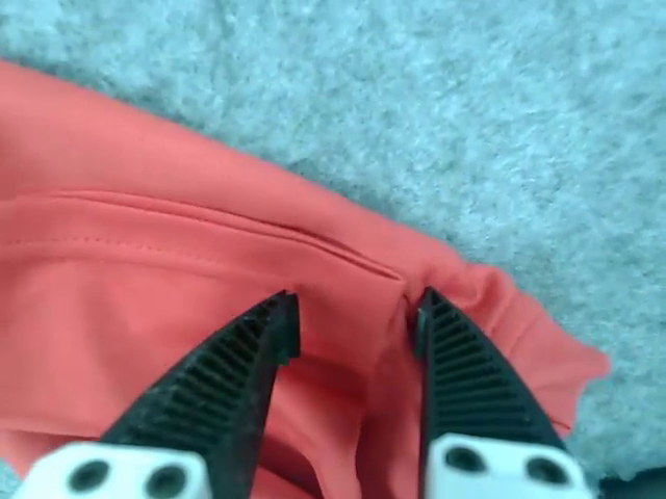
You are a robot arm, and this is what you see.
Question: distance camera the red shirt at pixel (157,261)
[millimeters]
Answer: 130mm

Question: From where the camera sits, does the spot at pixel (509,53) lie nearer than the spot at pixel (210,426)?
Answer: no

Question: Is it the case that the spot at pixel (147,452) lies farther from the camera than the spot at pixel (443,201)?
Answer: no

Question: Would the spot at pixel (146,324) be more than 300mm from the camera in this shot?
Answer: no

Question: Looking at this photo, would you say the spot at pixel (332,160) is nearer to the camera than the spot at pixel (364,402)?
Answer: yes

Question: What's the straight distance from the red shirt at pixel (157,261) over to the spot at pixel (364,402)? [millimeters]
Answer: 74mm

